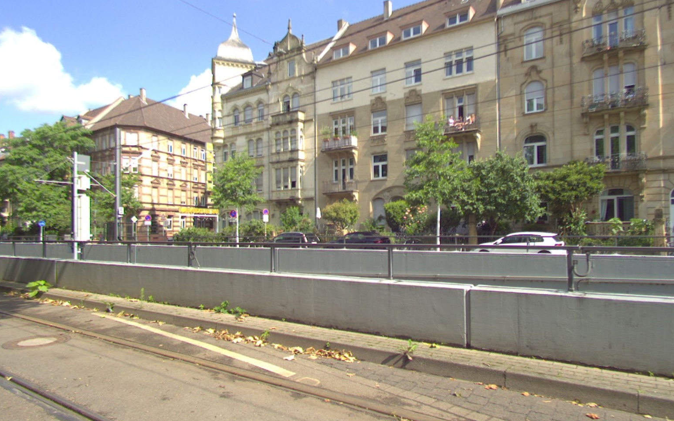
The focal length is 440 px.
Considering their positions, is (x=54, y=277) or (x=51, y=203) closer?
(x=54, y=277)

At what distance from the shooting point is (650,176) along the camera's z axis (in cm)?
2582

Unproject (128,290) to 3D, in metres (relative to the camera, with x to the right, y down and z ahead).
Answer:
(-4.11, 1.54, 8.47)

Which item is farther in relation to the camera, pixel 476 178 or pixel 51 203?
pixel 51 203

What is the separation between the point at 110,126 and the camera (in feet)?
201

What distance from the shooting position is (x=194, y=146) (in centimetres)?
6978

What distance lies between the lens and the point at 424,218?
29.8 meters

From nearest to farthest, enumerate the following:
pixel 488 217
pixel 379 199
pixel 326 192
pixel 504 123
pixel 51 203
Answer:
pixel 488 217 → pixel 504 123 → pixel 379 199 → pixel 326 192 → pixel 51 203

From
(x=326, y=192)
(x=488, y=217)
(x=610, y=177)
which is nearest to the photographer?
(x=488, y=217)

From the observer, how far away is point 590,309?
35.9 ft

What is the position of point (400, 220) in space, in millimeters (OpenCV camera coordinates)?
(4451, 696, 30717)

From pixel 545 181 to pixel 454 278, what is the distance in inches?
696

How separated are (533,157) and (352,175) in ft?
47.5

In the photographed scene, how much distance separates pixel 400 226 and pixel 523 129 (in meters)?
10.5

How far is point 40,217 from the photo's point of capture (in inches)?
1962

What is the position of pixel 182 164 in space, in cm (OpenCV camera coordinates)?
(-2384, -689, 6685)

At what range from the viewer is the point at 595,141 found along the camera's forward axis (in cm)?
2774

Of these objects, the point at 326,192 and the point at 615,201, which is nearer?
the point at 615,201

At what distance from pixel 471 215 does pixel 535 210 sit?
3.42m

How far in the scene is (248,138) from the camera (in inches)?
1769

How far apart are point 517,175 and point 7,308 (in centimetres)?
2301

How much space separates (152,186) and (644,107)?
56.4 meters

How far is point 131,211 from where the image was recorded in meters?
41.2
